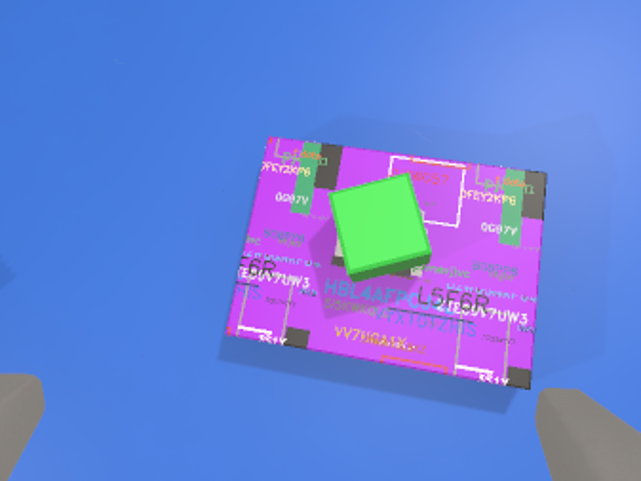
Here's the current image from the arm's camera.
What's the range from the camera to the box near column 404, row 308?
The camera is 23.2 cm from the box near column 404, row 308.
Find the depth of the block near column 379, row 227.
I'd say 20.8 cm.
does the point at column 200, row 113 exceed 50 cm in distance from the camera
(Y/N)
N.
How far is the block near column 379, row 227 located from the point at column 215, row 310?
About 9.5 cm.
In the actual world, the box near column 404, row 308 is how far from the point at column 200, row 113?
Close to 13.7 cm.
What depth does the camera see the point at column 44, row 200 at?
Maybe 28.6 cm.
